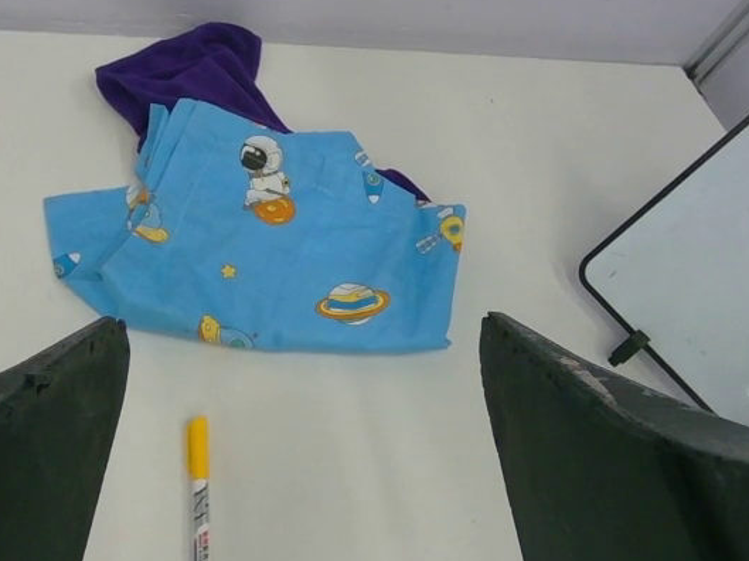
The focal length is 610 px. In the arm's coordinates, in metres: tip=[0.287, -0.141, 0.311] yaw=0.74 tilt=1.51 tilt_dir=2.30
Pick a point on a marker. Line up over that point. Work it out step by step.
Marker: at (197, 506)
Spot straight below the gripper: (207, 550)
Gap right in the picture ≈ -0.009 m
Gap up in the picture ≈ 0.024 m
Picture right, in the arm's axes = (cos(yaw), sin(yaw)) = (cos(0.74), sin(0.74)) = (0.738, 0.674)
Picture up, in the arm's axes = (-sin(yaw), cos(yaw)) = (-0.674, 0.738)
Move = gap right × picture right + gap up × picture up = -0.009 × (0.738, 0.674) + 0.024 × (-0.674, 0.738) = (-0.023, 0.012) m
Goal = tip + move = (0.287, -0.141) + (-0.023, 0.012) = (0.264, -0.129) m
Distance to move = √((-0.023)² + 0.012²) = 0.026 m
Lined up to begin with (within 0.02 m)? 0.026 ≥ 0.02, so no
